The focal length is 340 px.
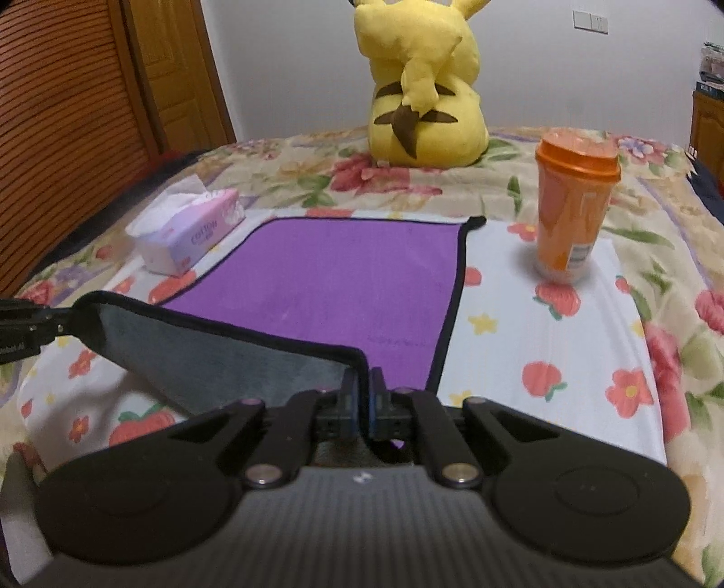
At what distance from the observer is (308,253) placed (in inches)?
15.02

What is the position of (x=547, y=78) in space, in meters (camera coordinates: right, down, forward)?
(0.808, -0.961, 1.081)

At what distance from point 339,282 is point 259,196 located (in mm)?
395

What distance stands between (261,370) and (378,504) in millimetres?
130

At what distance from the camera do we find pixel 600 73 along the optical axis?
0.944 metres

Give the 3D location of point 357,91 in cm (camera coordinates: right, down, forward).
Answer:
(-3.5, -101.0, 142.7)

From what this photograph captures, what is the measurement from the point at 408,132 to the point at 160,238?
0.427m

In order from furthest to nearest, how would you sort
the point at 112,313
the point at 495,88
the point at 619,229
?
1. the point at 495,88
2. the point at 619,229
3. the point at 112,313

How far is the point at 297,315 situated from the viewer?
0.304 metres

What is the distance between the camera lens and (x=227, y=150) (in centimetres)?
89.7

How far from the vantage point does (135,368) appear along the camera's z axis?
0.200 m

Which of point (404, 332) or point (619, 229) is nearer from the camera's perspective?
point (404, 332)

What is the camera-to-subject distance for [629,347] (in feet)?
0.710

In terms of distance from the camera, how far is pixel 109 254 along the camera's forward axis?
1.704 ft

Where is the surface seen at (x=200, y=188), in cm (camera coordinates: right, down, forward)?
(-25.1, -16.6, 45.3)

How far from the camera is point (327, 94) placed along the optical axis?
1.480m

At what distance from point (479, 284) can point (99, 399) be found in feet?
1.318

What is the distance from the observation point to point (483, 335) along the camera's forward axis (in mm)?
259

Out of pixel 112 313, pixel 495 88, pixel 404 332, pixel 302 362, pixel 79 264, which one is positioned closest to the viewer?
pixel 302 362

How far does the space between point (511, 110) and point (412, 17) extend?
109.5cm

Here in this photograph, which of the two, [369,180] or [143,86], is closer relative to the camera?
[369,180]

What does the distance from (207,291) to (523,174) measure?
535mm

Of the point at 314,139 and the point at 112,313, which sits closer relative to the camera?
the point at 112,313
